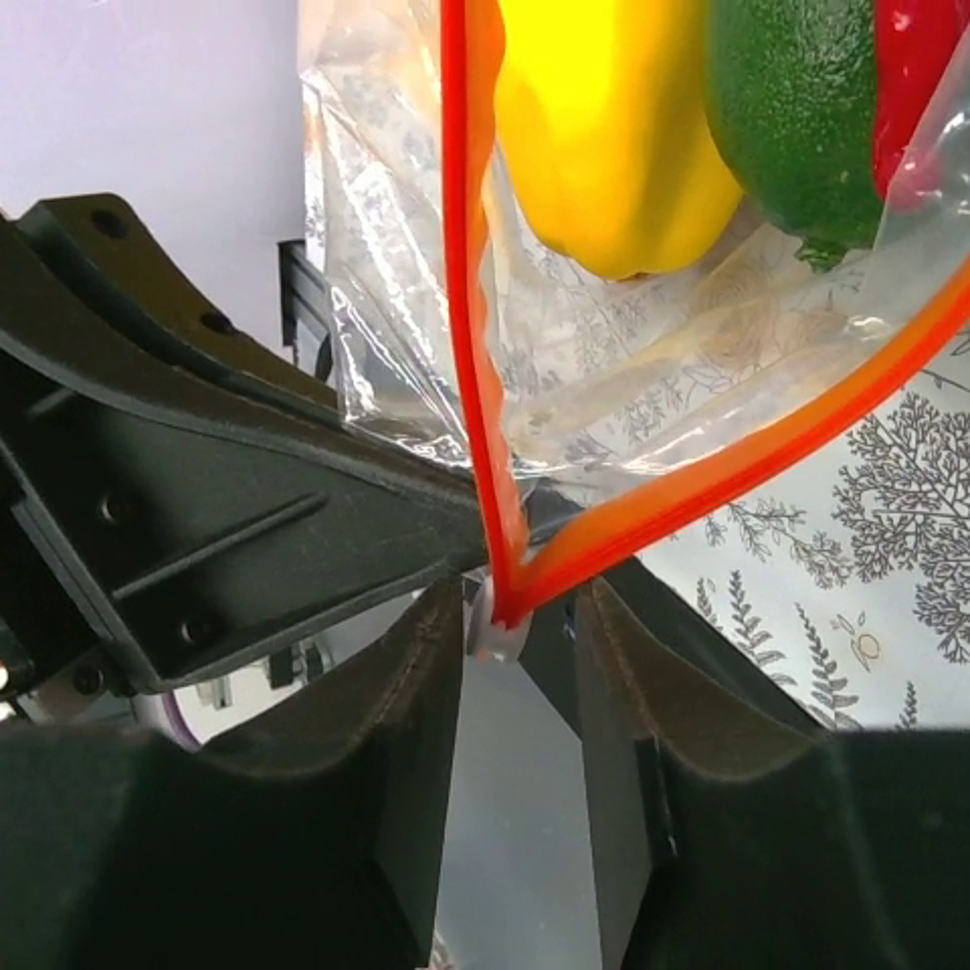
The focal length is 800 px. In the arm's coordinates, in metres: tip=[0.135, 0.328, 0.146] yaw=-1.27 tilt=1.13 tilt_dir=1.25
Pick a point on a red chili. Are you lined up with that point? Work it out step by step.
Red chili: pixel (914, 71)
Going straight down, the gripper lands at: (945, 489)
Error right in the picture ≈ 0.029 m (measured parallel to the ground, though from here the point appears left of the landing spot)
Error up in the picture ≈ 0.089 m
Picture right, in the arm's axes = (cos(yaw), sin(yaw)) = (cos(-1.27), sin(-1.27)) = (0.296, -0.955)
Picture up, in the arm's axes = (-sin(yaw), cos(yaw)) = (0.955, 0.296)
Move = error right * picture right + error up * picture up = 0.029 * (0.296, -0.955) + 0.089 * (0.955, 0.296) = (0.094, -0.001) m
Target = tip + move = (0.135, 0.328) + (0.094, -0.001) = (0.229, 0.327) m
Distance to move = sqrt(0.094^2 + (-0.001)^2) = 0.094 m
Lined up (within 0.02 m)? 0.094 >= 0.02, so no
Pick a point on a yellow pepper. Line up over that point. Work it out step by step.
Yellow pepper: pixel (607, 142)
Going straight down, the gripper lands at: (945, 489)
Error right in the picture ≈ -0.065 m
Error up in the picture ≈ 0.088 m
Picture right, in the arm's axes = (cos(yaw), sin(yaw)) = (cos(-1.27), sin(-1.27)) = (0.296, -0.955)
Picture up, in the arm's axes = (-sin(yaw), cos(yaw)) = (0.955, 0.296)
Move = error right * picture right + error up * picture up = -0.065 * (0.296, -0.955) + 0.088 * (0.955, 0.296) = (0.065, 0.088) m
Target = tip + move = (0.135, 0.328) + (0.065, 0.088) = (0.200, 0.416) m
Distance to move = sqrt(0.065^2 + 0.088^2) = 0.109 m
Lined up before moving (within 0.02 m)? 0.109 >= 0.02, so no
